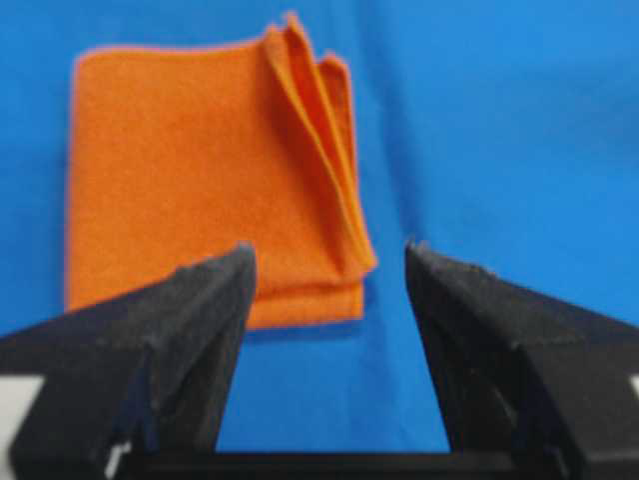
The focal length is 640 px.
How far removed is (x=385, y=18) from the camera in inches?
14.40

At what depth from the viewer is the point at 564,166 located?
1.084 ft

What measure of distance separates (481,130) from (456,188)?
0.123ft

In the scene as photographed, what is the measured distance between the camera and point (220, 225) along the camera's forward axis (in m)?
0.32

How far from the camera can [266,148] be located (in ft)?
1.07

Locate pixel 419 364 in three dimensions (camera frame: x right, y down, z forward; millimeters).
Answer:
(52, 60, 295)

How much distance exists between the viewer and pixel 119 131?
332 mm

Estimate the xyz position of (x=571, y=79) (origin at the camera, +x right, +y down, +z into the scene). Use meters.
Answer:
(0.145, -0.086, 0.349)

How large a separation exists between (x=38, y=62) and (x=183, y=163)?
11.4cm

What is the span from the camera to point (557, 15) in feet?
1.20

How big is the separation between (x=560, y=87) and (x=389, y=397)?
0.635 feet

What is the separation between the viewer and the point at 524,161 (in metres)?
0.33

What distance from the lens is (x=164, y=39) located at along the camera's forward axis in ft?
1.20

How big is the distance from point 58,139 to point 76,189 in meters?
0.04

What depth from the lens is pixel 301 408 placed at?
0.29 meters

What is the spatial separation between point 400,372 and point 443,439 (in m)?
0.04

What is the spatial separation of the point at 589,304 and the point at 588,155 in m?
0.08

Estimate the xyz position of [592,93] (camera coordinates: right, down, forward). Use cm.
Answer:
(15.5, -7.8, 34.5)
